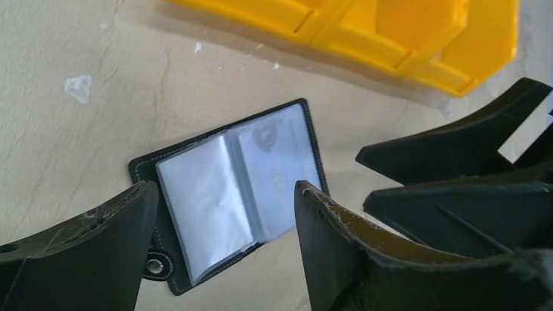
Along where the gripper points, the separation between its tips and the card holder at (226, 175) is 55mm.
